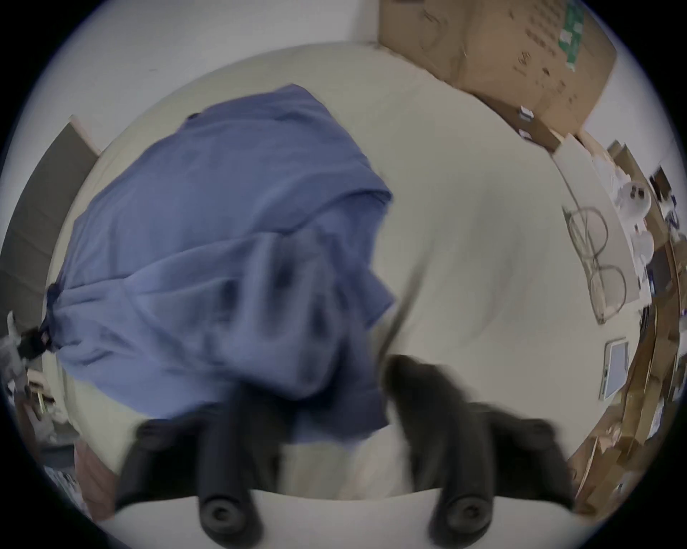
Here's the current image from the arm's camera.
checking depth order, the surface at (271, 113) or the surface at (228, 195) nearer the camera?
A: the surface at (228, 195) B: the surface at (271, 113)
A: the surface at (228, 195)
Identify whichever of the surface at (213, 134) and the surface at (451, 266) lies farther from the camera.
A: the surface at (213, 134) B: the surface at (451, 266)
A: the surface at (213, 134)
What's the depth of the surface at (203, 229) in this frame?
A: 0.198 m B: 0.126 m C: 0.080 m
B: 0.126 m
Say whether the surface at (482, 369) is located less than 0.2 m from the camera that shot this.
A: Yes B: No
A: Yes
